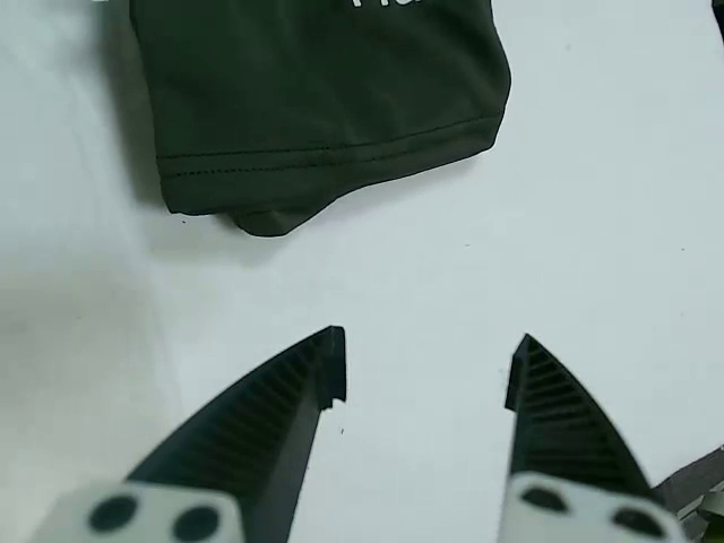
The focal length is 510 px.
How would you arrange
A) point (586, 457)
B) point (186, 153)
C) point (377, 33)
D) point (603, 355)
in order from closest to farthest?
1. point (586, 457)
2. point (186, 153)
3. point (377, 33)
4. point (603, 355)

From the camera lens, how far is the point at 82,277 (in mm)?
189

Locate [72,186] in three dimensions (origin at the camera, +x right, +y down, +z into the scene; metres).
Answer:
(-0.111, -0.032, 0.189)

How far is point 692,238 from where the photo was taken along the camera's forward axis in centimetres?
32.4

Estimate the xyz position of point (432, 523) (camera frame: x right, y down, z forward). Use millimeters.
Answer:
(28, 117, 238)

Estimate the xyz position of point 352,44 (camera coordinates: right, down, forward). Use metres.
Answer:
(-0.009, -0.095, 0.214)

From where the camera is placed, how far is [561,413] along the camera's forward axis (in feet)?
0.323

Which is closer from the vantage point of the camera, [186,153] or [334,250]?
[186,153]

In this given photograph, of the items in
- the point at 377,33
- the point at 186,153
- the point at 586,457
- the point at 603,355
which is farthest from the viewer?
the point at 603,355

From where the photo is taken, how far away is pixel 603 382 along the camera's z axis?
0.937 feet

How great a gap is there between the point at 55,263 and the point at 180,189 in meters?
0.055

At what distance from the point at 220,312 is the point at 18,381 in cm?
7.2

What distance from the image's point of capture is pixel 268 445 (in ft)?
0.301

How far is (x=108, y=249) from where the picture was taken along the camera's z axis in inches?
7.59

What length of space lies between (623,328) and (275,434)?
25.8 cm

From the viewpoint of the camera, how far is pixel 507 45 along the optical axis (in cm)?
27.4

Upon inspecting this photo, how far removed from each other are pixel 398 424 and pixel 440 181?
119 mm

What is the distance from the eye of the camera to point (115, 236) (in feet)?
0.637

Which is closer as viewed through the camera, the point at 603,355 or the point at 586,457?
the point at 586,457

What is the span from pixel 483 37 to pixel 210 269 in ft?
0.503

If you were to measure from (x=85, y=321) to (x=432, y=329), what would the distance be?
14.6 centimetres

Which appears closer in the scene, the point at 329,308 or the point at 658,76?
the point at 329,308

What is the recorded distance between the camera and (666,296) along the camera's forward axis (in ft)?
1.019
